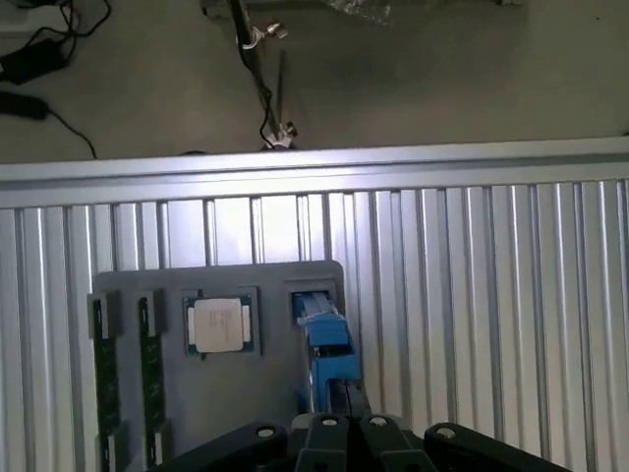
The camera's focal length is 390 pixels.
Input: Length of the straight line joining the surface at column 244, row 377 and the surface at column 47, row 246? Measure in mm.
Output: 197 millimetres
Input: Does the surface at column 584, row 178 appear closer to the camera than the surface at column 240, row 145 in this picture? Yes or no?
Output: yes
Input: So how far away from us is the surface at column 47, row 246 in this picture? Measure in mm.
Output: 320 millimetres
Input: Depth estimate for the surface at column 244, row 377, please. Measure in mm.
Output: 314 millimetres
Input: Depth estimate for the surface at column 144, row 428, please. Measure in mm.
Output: 284 millimetres
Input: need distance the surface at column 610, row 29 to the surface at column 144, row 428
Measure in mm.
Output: 1623 millimetres
